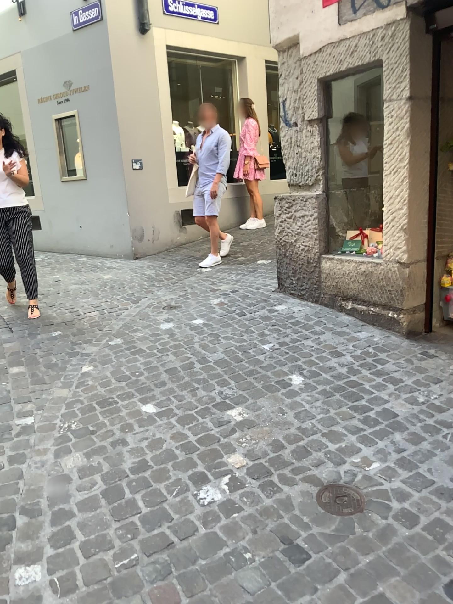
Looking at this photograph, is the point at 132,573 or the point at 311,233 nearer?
the point at 132,573

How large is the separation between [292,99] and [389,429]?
2.55 meters

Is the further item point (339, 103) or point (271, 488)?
point (339, 103)

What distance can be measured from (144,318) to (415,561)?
282 cm

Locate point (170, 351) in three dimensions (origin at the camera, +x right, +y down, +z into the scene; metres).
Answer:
(-0.38, 0.34, 3.34)

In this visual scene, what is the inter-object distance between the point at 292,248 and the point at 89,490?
8.56 feet

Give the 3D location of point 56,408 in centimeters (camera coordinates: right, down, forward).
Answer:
(-91, 58, 268)

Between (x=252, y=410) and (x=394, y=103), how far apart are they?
6.73ft

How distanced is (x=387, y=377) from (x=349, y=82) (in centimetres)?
217

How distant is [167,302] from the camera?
439 centimetres

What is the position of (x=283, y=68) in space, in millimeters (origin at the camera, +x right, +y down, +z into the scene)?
(419, -1745, 3783)

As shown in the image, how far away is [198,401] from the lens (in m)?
2.68

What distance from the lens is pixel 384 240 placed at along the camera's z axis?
10.9 feet

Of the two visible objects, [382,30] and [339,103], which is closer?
[382,30]

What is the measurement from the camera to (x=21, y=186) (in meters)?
4.22

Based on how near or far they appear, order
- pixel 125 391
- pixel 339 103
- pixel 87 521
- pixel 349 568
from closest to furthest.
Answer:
1. pixel 349 568
2. pixel 87 521
3. pixel 125 391
4. pixel 339 103

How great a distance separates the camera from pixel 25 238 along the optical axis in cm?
430

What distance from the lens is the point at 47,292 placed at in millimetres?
4988

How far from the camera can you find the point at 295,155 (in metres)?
3.92

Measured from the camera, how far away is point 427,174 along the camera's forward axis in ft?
10.3

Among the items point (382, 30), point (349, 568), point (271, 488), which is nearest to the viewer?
point (349, 568)

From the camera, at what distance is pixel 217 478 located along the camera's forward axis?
6.76 ft

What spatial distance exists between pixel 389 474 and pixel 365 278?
70.1 inches
